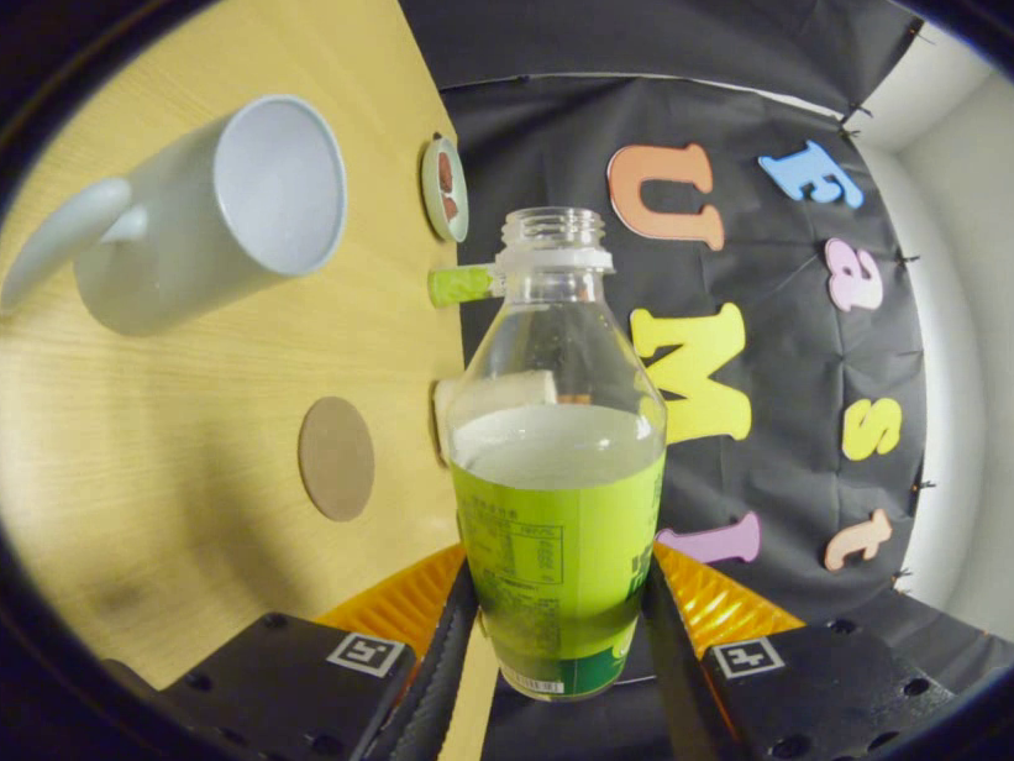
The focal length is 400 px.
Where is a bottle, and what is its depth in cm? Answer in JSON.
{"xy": [557, 407], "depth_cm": 9.4}
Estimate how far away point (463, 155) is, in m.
0.74
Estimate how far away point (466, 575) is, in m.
0.12
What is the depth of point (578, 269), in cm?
10.1
